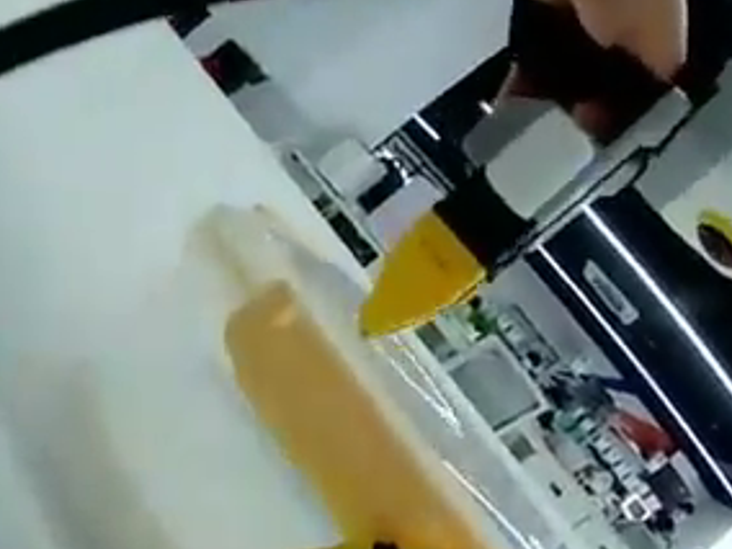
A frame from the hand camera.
Along the optical axis, point (679, 264) is offset behind point (454, 282) by 145.6 in.
The straight-line distance between point (457, 101) and point (277, 398) is 210.2 in.
The depth at point (305, 166) is 112.7 in.
